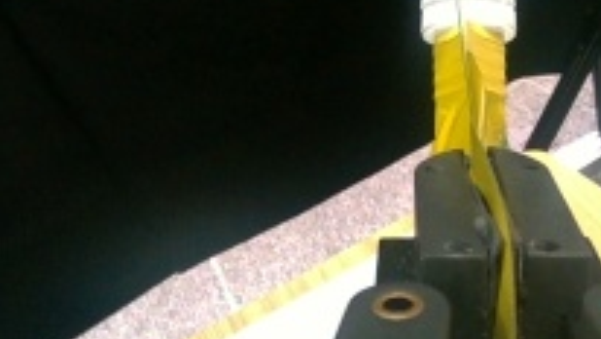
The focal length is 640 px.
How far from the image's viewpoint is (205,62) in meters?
1.168

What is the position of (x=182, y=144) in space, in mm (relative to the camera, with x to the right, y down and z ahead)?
(-209, -46, 1231)

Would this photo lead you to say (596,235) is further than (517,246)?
Yes

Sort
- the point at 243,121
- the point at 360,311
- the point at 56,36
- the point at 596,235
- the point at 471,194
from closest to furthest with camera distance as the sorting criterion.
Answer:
the point at 360,311
the point at 471,194
the point at 596,235
the point at 56,36
the point at 243,121

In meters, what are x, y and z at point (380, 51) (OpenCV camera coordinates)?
(0.164, -0.238, 1.272)

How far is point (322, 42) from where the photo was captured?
4.008 ft

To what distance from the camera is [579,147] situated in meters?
1.459

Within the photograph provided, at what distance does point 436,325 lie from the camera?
66 millimetres

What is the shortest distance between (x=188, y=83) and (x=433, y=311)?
3.734 ft

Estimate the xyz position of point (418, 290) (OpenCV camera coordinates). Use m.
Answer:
(0.014, 0.014, 0.072)

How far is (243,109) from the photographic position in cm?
123.5

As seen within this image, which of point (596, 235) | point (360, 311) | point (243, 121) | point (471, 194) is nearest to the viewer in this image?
point (360, 311)

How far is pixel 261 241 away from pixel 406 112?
0.484 m

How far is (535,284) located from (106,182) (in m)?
1.199

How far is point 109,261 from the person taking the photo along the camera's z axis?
1.300 meters

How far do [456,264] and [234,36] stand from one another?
3.668 feet

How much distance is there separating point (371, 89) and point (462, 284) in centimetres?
125.1

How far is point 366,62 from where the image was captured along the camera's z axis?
1273 millimetres

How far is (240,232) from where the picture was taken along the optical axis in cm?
137.9

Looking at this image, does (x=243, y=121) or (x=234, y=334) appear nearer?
(x=234, y=334)

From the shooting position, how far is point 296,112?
127.8cm

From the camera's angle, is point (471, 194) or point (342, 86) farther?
point (342, 86)
